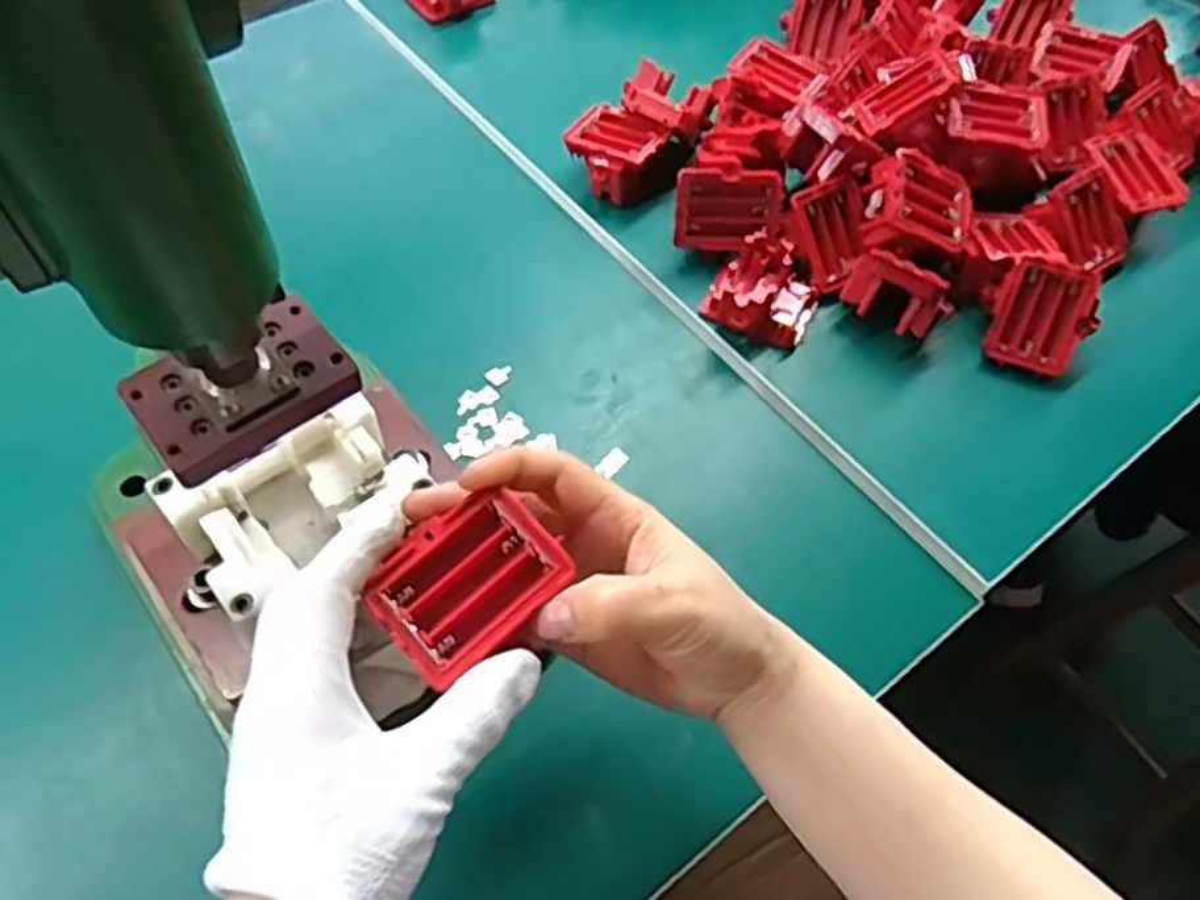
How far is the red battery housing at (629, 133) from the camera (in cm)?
61.9
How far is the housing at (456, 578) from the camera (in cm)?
32.0
